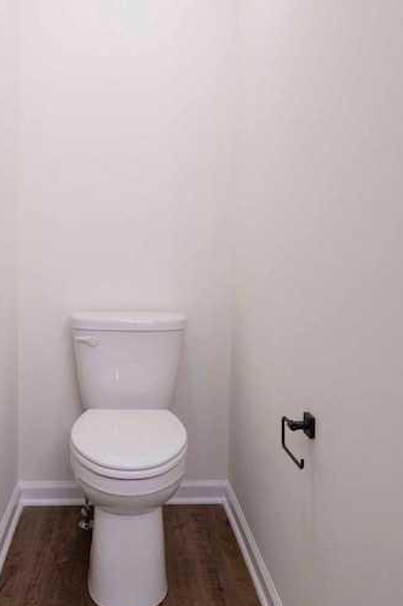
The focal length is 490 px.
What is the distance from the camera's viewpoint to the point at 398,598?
0.89 meters

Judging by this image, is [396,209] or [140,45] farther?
[140,45]

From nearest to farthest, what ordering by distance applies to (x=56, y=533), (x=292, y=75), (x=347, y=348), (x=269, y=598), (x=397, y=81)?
(x=397, y=81)
(x=347, y=348)
(x=292, y=75)
(x=269, y=598)
(x=56, y=533)

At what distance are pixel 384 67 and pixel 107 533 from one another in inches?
55.1

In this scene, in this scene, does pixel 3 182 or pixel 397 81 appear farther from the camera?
pixel 3 182

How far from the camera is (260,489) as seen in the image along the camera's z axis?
166 centimetres

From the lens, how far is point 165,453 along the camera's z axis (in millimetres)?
1435

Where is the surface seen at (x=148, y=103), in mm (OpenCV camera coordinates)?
(-209, -784, 1826)

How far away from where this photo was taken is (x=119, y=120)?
181 cm

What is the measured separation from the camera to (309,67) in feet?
3.84

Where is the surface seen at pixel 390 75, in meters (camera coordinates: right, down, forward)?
(0.31, -0.39, 0.83)

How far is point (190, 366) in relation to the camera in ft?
6.65

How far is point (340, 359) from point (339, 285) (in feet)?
0.50

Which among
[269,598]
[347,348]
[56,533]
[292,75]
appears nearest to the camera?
[347,348]

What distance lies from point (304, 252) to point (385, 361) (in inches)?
16.7

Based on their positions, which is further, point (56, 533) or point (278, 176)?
point (56, 533)

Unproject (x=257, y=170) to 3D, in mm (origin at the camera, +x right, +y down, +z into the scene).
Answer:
(181, -450, 1630)

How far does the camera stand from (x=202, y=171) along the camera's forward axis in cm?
191

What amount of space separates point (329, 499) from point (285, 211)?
71 cm

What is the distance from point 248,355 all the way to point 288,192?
2.17 feet

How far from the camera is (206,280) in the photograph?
77.9 inches

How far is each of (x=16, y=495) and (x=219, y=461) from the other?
0.82 meters

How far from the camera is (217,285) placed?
1.99 meters
